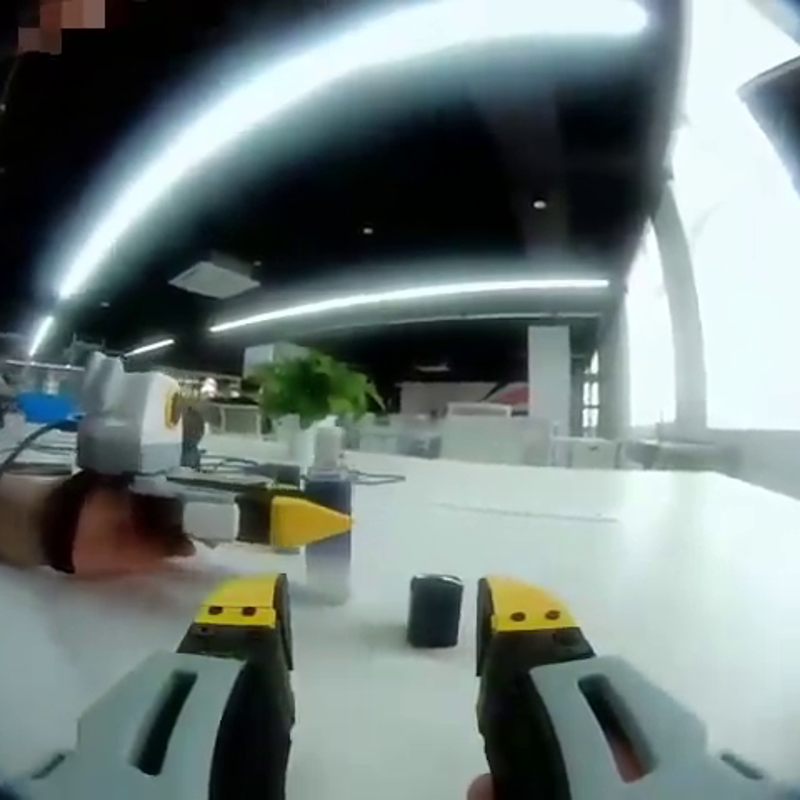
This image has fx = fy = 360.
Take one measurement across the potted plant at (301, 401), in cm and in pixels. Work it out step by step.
Physical span: about 26.0 cm
Edges: (274, 423), (347, 365)
Span in the image = sqrt((347 - 274)^2 + (423 - 365)^2) = 93 px
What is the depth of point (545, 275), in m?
3.355
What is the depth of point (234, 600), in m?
0.080
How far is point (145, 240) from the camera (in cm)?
258.9
